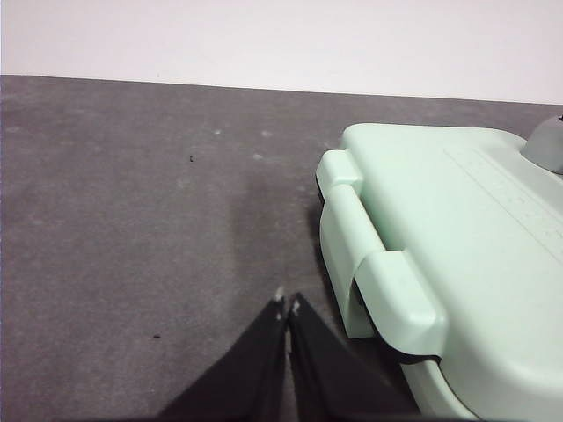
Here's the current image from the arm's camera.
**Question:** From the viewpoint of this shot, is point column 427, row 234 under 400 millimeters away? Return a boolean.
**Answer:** true

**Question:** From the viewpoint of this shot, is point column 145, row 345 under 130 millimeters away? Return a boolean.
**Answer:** false

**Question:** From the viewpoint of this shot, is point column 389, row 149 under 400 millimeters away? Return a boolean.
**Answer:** true

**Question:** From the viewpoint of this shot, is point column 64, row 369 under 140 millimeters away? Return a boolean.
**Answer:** false

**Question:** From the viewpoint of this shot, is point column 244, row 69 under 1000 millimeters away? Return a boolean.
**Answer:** true

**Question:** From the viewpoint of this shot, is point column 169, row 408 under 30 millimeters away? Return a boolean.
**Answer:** false

